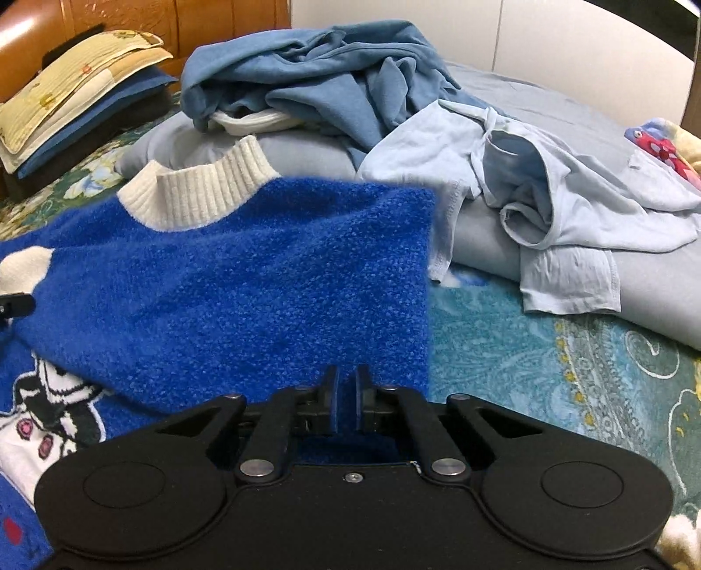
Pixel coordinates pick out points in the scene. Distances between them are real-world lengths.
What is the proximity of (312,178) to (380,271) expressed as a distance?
4.30 inches

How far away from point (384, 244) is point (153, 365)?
0.150 metres

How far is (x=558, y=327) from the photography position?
203 mm

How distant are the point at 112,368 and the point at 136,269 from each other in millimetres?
94

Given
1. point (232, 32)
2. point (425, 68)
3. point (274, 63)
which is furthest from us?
point (232, 32)

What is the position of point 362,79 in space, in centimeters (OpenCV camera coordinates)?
(0.6, -20.0, 25.9)

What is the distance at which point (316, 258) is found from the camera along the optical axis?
197 mm

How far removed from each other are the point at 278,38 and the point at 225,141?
0.127 metres

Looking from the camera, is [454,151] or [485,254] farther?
[454,151]

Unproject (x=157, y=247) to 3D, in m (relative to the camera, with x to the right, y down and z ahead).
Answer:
(-0.154, -0.035, 0.219)

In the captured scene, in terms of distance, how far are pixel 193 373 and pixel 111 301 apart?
0.102 m

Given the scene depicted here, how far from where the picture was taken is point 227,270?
205 mm

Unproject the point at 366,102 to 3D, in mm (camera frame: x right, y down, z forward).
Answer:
(9, -167, 253)

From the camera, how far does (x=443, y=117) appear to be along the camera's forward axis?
11.57 inches

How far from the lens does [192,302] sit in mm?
191

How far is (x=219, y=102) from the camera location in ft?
0.879

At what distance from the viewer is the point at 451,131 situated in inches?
11.31

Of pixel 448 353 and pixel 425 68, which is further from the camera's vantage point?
pixel 425 68

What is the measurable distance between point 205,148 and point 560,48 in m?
1.552

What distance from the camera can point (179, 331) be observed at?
0.561 ft

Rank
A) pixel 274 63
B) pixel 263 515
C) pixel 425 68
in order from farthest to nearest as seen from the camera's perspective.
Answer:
pixel 425 68 > pixel 274 63 > pixel 263 515

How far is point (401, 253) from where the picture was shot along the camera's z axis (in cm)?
19.6
